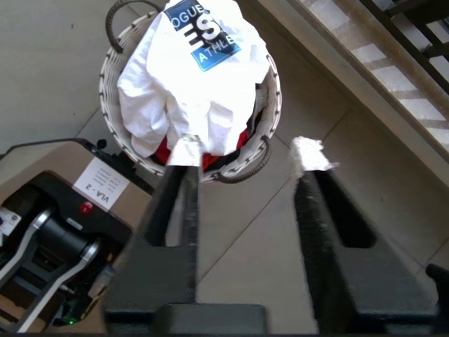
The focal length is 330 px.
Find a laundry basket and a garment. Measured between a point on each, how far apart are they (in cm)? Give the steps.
Laundry basket: pixel (122, 43), depth ≈ 65.7 cm
Garment: pixel (197, 65), depth ≈ 60.5 cm
Offset across the image ≈ 16.4 cm
Depth offset = 65.7 - 60.5 = 5.2 cm
Total distance = √(offset across the image² + depth offset²) = √(16.4² + 5.2²) = 17.2 cm
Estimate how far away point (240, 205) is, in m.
1.076
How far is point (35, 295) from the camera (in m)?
0.784
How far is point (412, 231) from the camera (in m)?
1.110
